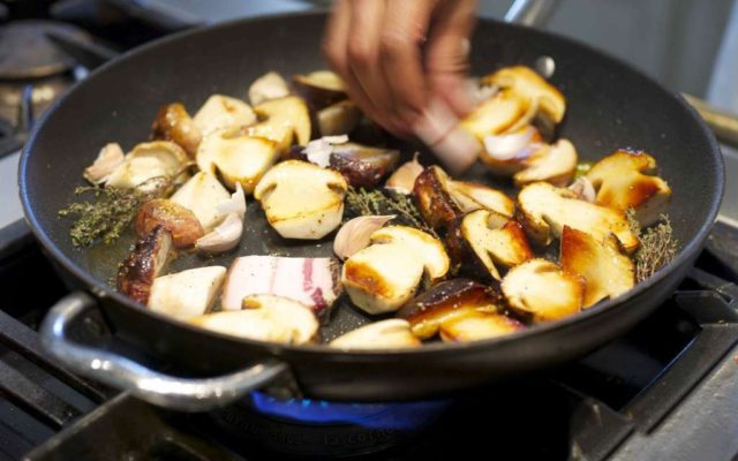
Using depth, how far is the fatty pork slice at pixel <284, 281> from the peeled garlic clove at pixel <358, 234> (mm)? Approximately 46 millimetres.
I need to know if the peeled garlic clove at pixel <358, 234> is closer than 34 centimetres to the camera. No.
